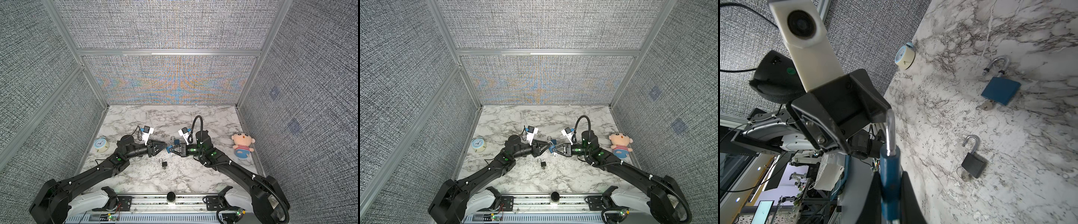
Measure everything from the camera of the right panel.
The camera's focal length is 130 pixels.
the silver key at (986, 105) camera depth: 24 cm
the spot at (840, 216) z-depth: 66 cm
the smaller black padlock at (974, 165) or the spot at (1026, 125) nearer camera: the spot at (1026, 125)
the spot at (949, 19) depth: 42 cm
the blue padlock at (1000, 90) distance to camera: 22 cm
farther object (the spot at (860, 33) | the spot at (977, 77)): the spot at (860, 33)
